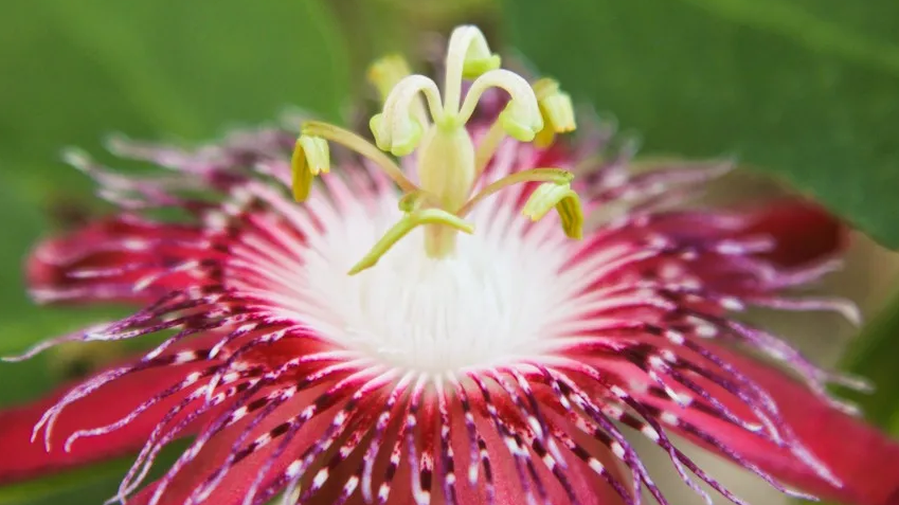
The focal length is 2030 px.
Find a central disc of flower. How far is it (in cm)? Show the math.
Pixel: (433, 291)
Endpoints: (294, 283), (572, 298)
Span in the image = √((572 − 294)² + (298 − 283)²) = 278 px
Actual span ≈ 2.6 cm
Distance = focal length × actual span ÷ span in the image = 2030 × 2.6 ÷ 278 = 19.0 cm
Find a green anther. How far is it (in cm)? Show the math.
Pixel: (407, 228)
Endpoints: (347, 271), (454, 214)
Span in the image = √((454 − 347)² + (271 − 214)²) = 121 px
Actual span ≈ 1.1 cm
Distance = focal length × actual span ÷ span in the image = 2030 × 1.1 ÷ 121 = 18.5 cm
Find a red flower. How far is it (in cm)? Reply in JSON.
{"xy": [438, 425], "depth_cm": 18.0}
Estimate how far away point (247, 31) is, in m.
0.240
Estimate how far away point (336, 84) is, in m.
0.238
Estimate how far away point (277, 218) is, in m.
0.203
